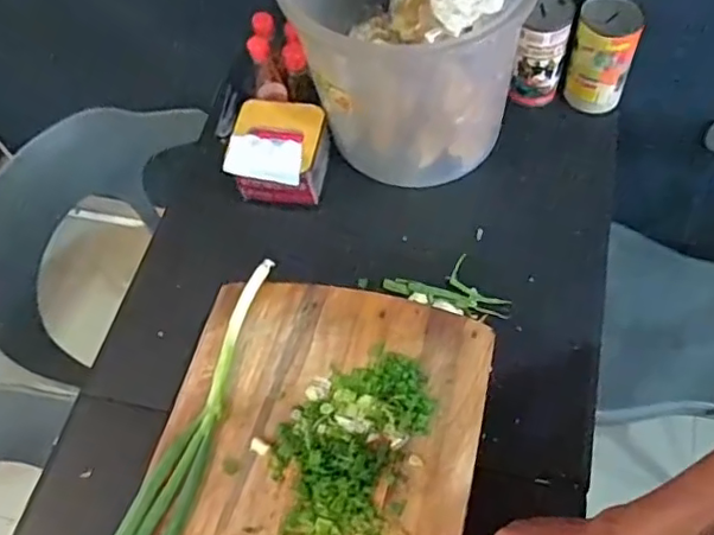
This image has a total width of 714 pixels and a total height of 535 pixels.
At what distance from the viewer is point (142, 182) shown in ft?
3.847

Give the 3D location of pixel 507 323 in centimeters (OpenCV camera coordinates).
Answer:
(18.6, 6.8, 79.4)

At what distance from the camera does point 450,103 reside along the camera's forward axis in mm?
779

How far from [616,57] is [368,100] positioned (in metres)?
0.349

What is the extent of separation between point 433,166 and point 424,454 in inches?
17.27

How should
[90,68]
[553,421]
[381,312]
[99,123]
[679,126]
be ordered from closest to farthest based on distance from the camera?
[381,312]
[553,421]
[679,126]
[99,123]
[90,68]

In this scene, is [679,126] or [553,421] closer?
[553,421]

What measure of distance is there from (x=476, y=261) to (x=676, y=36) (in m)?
0.410

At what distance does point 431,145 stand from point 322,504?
1.502ft

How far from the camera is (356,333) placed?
65.3cm

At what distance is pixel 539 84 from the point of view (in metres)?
0.926

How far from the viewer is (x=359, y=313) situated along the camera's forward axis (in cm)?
66.1

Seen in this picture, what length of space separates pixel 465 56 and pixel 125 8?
2.618ft

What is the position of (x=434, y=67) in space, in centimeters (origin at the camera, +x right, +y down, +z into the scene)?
(8.7, -21.7, 71.7)

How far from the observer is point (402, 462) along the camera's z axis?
0.583m

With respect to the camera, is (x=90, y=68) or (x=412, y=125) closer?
(x=412, y=125)

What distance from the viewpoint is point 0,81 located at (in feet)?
4.857

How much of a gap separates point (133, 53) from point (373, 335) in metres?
0.994

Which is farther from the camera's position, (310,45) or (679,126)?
(679,126)

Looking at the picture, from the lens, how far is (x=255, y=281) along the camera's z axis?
2.218ft

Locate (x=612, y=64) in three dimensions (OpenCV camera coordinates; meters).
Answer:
(0.346, -0.275, 0.861)

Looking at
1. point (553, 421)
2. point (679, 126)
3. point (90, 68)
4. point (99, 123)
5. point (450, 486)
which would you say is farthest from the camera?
point (90, 68)

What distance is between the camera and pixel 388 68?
71.8cm
